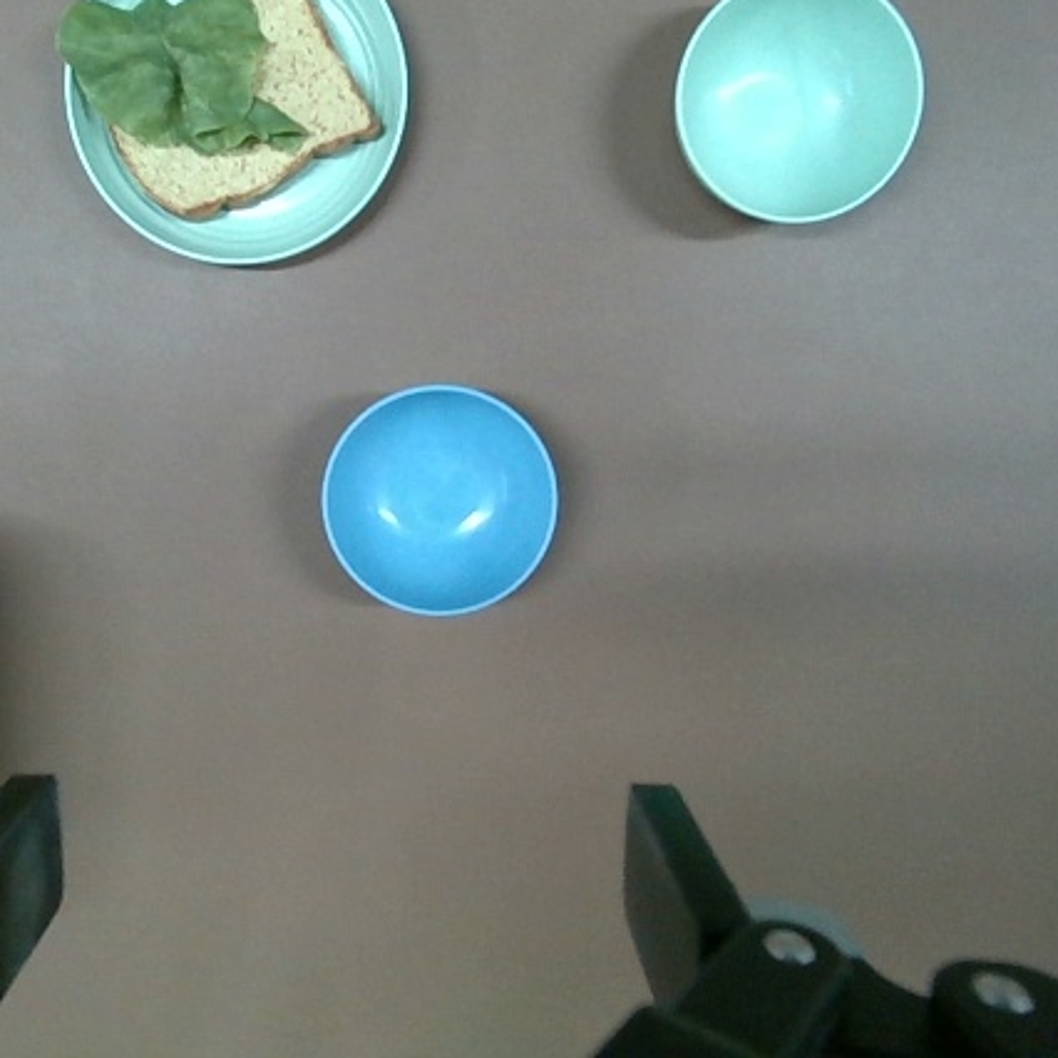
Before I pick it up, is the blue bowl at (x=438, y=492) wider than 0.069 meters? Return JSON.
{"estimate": true}
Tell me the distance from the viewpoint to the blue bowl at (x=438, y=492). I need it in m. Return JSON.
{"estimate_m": 0.596}
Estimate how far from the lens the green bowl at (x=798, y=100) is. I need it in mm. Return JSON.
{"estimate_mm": 568}
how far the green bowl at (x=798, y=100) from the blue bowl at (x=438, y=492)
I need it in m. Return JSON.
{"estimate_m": 0.317}
